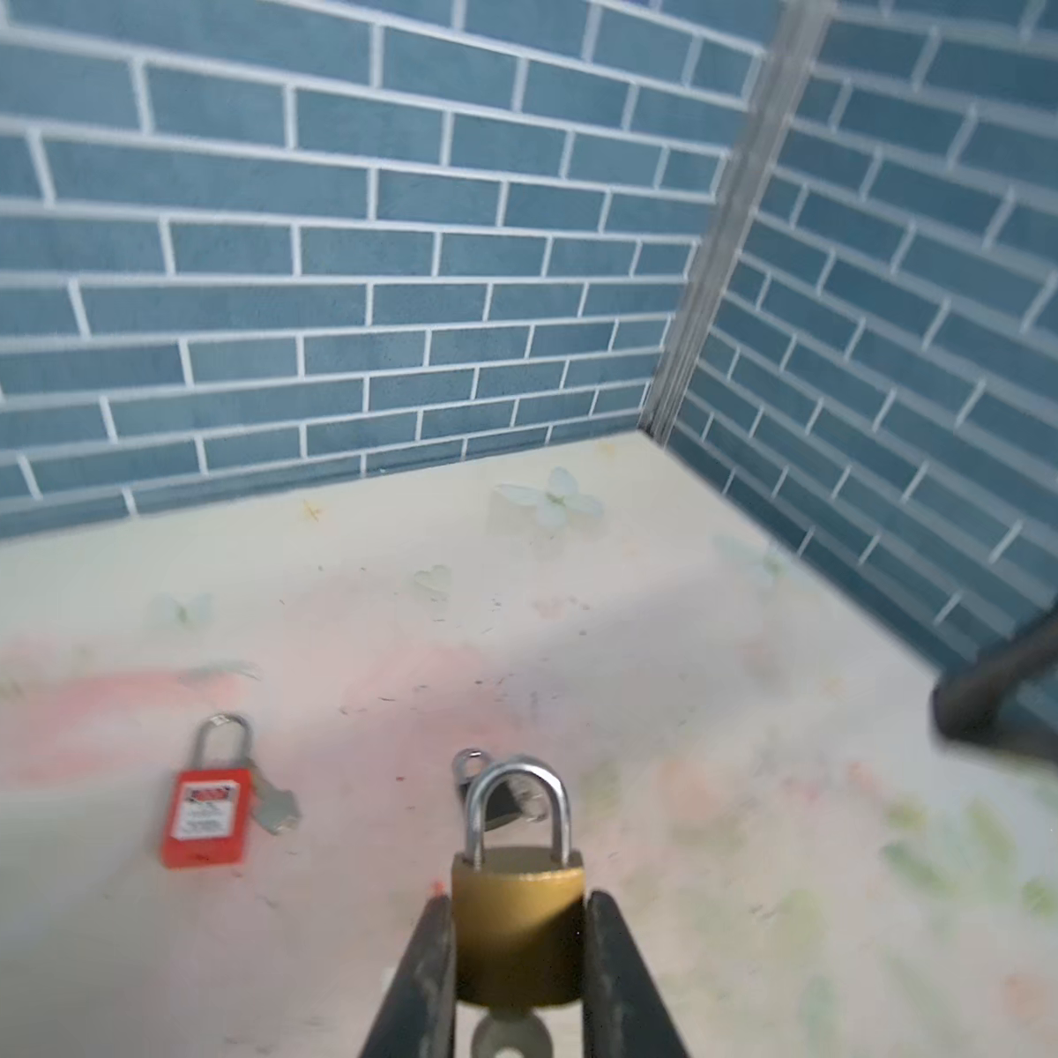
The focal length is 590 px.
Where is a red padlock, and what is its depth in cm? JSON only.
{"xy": [211, 813], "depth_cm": 32.8}
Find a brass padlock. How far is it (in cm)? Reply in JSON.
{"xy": [516, 901], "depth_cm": 8.7}
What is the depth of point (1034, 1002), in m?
0.362
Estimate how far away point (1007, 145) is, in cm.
48.6
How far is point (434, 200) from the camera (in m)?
0.510
